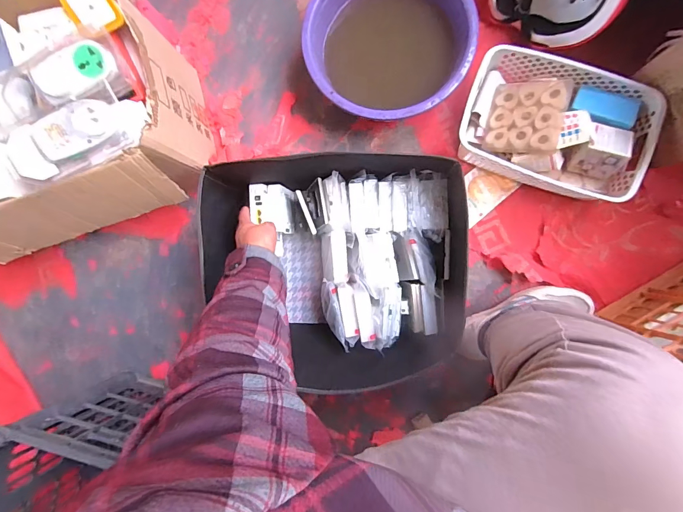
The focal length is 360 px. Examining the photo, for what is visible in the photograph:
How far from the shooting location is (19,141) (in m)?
0.49

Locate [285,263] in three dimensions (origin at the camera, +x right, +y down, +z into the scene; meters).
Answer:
(-0.114, 0.016, 0.746)

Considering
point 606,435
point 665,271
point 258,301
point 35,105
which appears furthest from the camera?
point 665,271

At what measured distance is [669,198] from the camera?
0.68 m

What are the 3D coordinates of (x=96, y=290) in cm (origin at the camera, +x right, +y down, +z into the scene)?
(-54.5, 7.7, 81.3)

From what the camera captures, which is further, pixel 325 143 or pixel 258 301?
pixel 325 143

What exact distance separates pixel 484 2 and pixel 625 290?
0.61 metres

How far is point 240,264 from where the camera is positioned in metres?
0.49

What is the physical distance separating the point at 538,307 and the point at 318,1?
2.023ft

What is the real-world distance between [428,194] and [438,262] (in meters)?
0.12

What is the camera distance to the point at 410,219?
24.45 inches

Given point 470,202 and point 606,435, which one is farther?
point 470,202

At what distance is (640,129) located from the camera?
2.037 feet

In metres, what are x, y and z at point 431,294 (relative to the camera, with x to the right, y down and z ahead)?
(0.155, 0.066, 0.628)

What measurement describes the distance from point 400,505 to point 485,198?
0.60 meters

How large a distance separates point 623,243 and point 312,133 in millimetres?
629

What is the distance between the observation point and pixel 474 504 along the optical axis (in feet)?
0.87

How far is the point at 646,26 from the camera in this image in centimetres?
65.6

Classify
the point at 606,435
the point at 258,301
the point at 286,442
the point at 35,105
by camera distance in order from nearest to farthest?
the point at 286,442, the point at 606,435, the point at 258,301, the point at 35,105

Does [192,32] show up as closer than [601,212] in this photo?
No

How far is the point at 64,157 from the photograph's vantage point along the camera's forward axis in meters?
0.50

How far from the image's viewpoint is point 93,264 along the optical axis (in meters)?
0.81

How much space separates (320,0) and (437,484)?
726 millimetres
